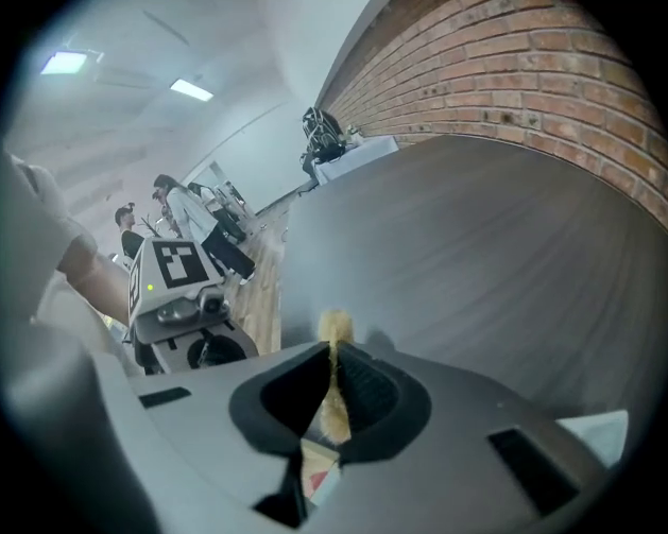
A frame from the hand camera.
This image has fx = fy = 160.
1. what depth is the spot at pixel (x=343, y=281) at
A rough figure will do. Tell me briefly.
0.2 m or so.
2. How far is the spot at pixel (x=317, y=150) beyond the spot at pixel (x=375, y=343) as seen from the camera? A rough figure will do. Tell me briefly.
1.0 m behind.
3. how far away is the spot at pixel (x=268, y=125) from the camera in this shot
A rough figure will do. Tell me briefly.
Close to 2.8 m.
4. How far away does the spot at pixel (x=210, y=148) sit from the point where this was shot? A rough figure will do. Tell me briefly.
2.8 m from the camera.
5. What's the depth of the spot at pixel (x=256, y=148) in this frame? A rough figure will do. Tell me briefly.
The depth is 3.1 m.
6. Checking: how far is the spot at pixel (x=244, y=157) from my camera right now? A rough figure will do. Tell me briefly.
The depth is 3.1 m.
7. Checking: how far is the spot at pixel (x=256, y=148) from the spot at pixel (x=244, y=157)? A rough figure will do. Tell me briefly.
About 0.4 m, straight-line.
